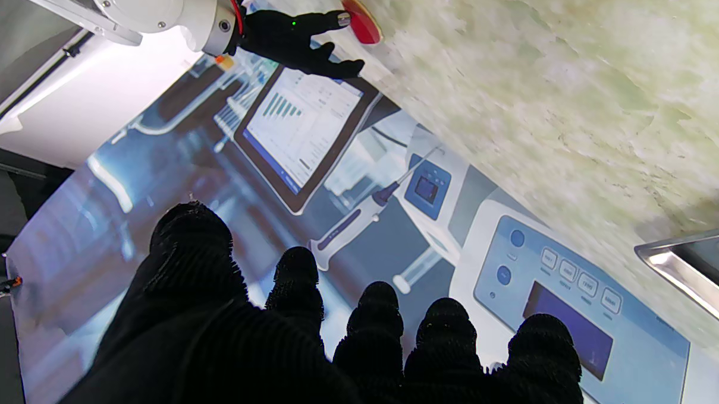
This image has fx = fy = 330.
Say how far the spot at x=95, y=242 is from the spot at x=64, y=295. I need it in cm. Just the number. 17
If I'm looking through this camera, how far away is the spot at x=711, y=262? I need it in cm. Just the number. 26
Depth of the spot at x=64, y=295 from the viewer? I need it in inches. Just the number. 38
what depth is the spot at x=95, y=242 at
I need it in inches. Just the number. 40
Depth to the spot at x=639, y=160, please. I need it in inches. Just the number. 10
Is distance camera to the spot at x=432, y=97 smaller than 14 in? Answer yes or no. No.
